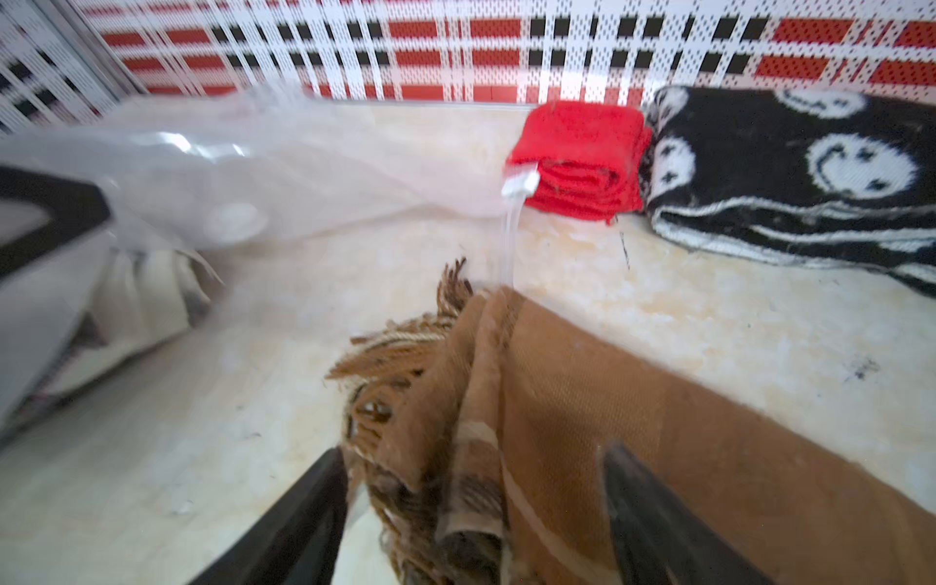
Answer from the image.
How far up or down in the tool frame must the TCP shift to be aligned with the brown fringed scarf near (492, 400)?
Down 24 mm

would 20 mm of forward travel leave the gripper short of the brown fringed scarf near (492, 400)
Yes

